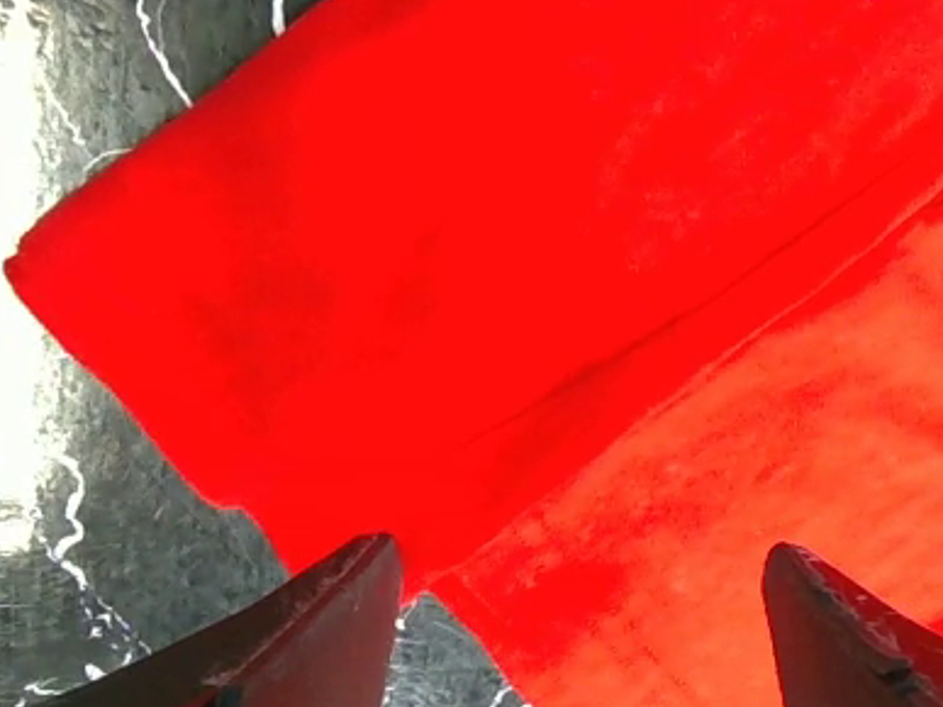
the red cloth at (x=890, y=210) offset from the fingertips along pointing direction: 9 centimeters
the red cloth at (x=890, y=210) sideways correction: Right by 6 centimeters
